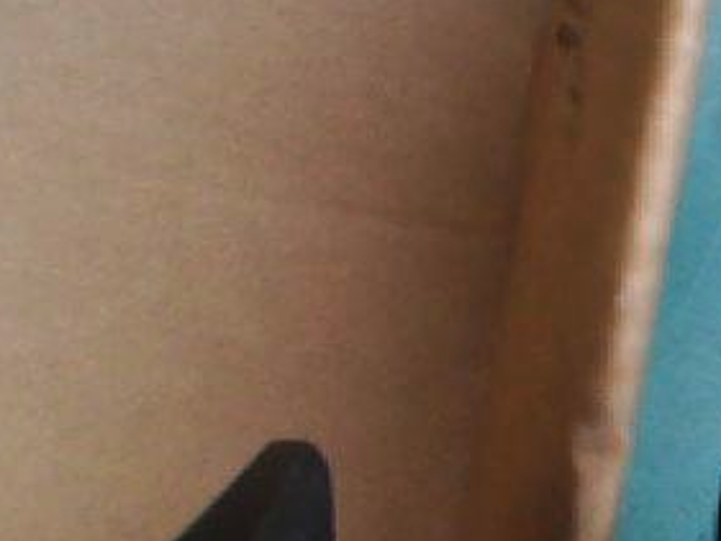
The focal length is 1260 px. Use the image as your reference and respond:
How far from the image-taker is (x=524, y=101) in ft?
0.622

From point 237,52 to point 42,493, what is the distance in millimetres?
77

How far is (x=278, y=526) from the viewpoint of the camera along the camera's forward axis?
0.102 metres

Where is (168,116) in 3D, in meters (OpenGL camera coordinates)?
(-0.029, 0.023, -0.196)

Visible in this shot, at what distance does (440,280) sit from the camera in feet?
0.647

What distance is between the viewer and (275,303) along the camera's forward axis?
200 millimetres

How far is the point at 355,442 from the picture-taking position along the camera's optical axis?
0.204 m

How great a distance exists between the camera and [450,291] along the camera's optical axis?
0.648ft

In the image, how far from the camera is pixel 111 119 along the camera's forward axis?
0.197 m

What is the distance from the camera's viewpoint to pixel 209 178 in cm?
19.7

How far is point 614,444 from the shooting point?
0.375ft

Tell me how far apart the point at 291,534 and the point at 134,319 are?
10.5 cm

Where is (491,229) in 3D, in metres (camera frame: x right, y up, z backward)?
(0.020, 0.006, -0.195)

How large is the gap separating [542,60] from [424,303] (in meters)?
0.042

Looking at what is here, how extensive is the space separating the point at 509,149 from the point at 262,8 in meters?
0.043

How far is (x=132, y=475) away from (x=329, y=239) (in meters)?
0.049

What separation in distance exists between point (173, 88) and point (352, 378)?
0.172ft

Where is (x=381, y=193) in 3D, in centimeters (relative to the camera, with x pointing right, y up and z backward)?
(0.3, 1.2, -19.5)
